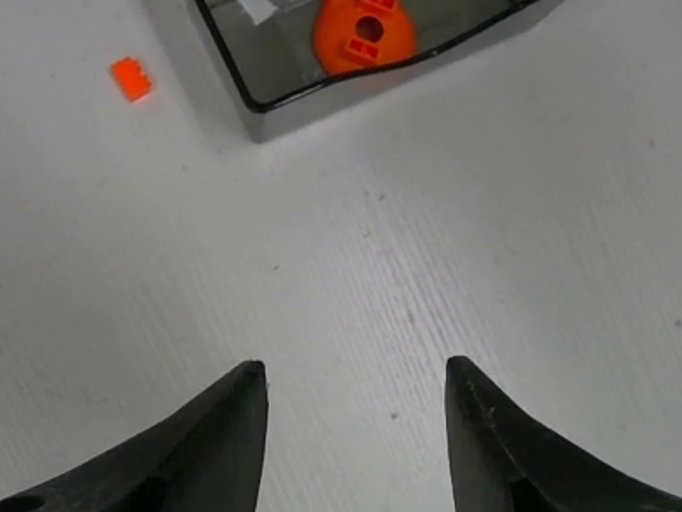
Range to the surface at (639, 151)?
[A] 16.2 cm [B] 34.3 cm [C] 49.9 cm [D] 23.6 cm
[B] 34.3 cm
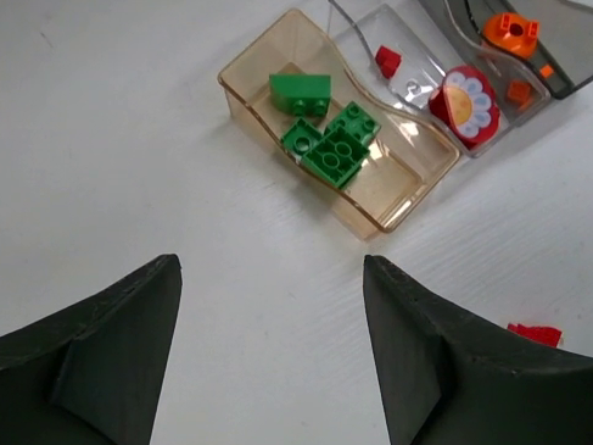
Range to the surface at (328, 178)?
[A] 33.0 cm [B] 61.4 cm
[A] 33.0 cm
